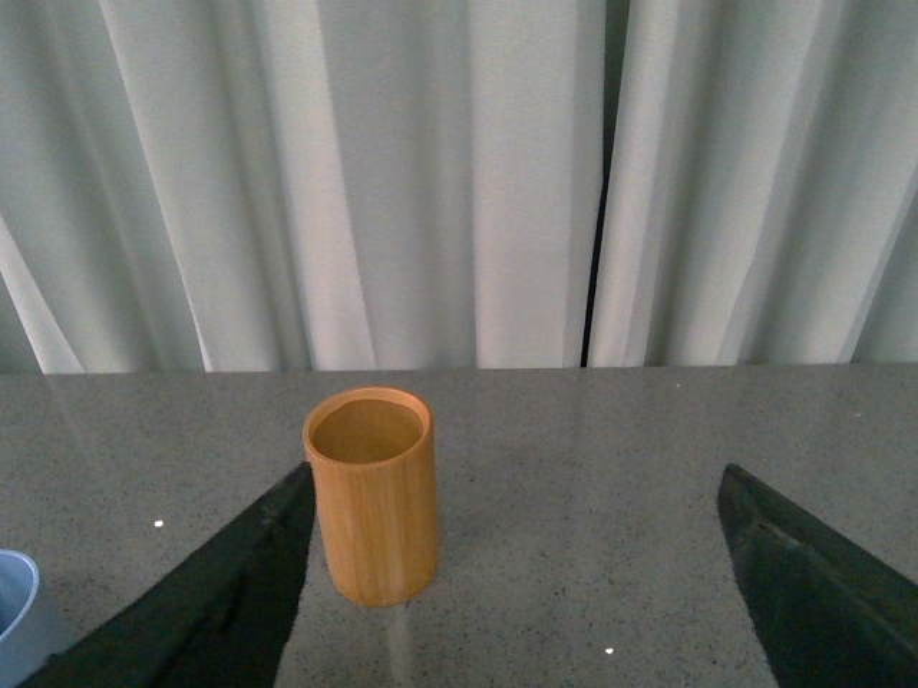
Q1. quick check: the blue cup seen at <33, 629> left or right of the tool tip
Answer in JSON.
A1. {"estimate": "left"}

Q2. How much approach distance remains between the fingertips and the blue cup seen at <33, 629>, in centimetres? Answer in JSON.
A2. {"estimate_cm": 9.8}

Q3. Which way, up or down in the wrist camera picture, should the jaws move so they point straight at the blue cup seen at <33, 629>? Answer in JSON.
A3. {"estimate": "down"}

